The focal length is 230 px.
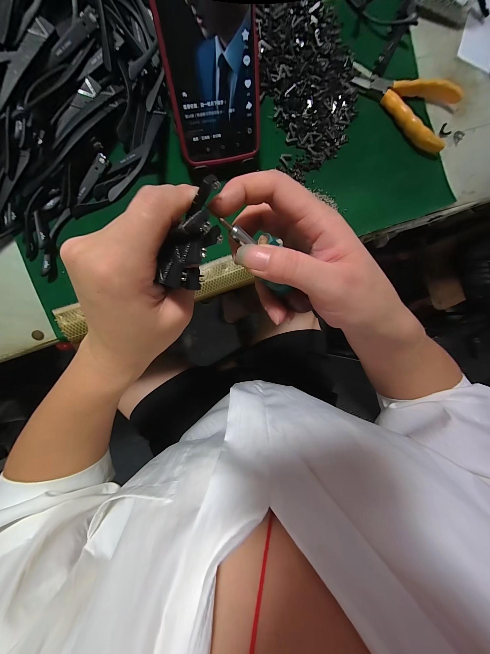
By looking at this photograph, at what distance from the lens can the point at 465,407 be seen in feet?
0.74

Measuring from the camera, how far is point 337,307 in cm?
13.4

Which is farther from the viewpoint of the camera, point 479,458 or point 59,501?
point 59,501

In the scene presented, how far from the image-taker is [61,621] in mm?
144

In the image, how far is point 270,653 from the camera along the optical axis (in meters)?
0.12

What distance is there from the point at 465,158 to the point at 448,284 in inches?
23.35

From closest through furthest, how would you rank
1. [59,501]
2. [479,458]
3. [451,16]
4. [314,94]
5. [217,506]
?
[217,506]
[479,458]
[59,501]
[314,94]
[451,16]

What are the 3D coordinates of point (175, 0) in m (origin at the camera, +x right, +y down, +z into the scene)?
(-0.050, -0.236, 0.164)

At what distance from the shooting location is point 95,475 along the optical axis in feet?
0.76

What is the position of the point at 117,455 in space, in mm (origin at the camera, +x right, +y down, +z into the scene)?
(-254, 255, 449)

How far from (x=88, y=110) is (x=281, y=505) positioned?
38.2 cm

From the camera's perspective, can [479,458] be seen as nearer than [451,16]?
Yes

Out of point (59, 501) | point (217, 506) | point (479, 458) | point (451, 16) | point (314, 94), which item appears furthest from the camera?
point (451, 16)

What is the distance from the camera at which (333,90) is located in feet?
0.86

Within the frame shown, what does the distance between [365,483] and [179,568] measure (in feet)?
0.45

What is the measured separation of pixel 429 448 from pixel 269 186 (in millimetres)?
253

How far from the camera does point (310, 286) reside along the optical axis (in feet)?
0.43

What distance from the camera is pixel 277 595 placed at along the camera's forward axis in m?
0.14

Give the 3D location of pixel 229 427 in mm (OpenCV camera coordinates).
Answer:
(-16, 105, 236)

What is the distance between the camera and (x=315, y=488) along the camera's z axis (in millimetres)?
173

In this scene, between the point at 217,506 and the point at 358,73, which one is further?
the point at 358,73

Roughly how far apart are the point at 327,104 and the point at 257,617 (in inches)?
17.86

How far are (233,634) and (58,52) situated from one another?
0.45 metres
